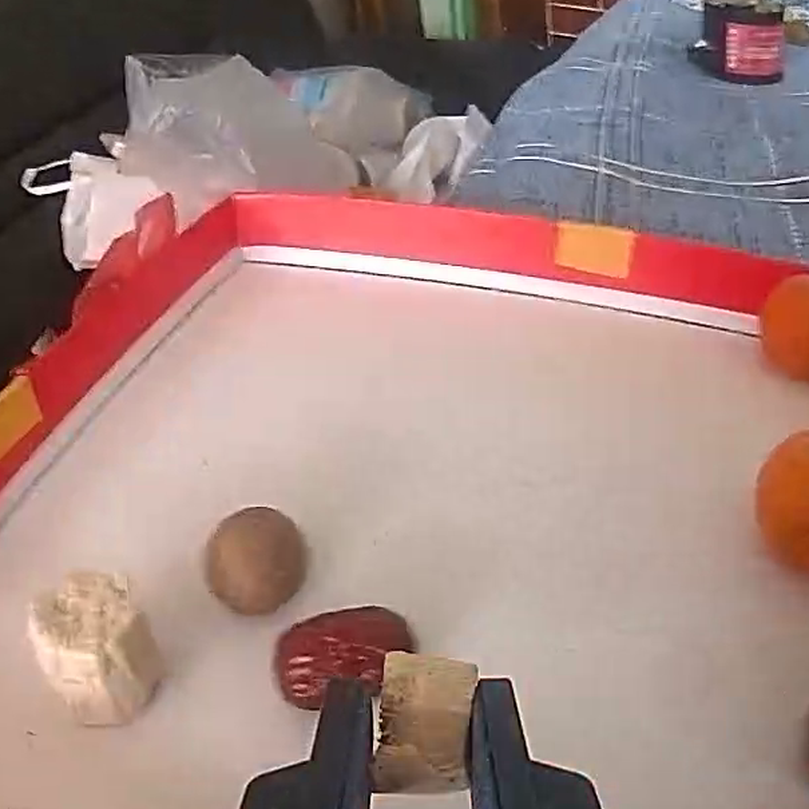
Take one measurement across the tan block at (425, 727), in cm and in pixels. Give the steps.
Real span ≈ 2.0 cm
Edge pixels: (421, 792), (430, 654)
Apparent span = √((430 - 421)² + (792 - 654)²) = 138 px
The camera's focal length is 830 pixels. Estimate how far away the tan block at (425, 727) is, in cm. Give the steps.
Distance from the camera = focal length · real span / apparent span = 830 · 2.0 / 138 = 12.0 cm
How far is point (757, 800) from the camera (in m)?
0.14
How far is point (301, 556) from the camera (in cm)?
17.6
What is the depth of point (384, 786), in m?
0.12
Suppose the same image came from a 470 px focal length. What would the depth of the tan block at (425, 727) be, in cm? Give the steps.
Distance from the camera = focal length · real span / apparent span = 470 · 2.0 / 138 = 6.8 cm
